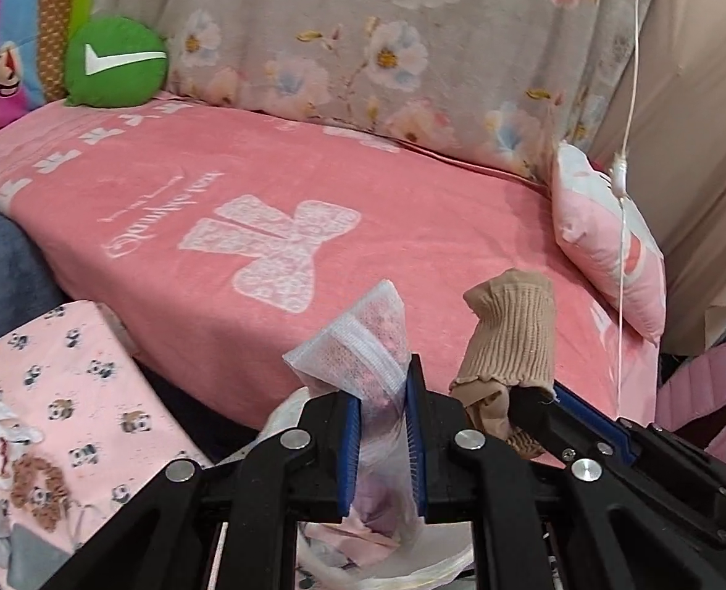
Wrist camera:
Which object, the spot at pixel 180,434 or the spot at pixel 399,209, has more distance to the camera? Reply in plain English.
The spot at pixel 399,209 is further away.
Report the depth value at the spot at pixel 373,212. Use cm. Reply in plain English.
Approximately 66.0 cm.
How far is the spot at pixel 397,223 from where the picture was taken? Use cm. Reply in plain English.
Around 65.0 cm.
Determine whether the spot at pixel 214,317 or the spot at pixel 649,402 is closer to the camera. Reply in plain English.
The spot at pixel 214,317 is the nearer one.
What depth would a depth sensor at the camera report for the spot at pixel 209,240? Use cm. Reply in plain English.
The camera is 50.9 cm from the spot at pixel 209,240.
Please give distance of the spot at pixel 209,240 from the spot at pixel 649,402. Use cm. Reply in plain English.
Somewhere around 97.2 cm.
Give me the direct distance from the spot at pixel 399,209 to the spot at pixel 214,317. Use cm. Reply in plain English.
roughly 39.8 cm
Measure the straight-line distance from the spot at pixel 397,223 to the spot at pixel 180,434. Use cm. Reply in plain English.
I get 47.9 cm.
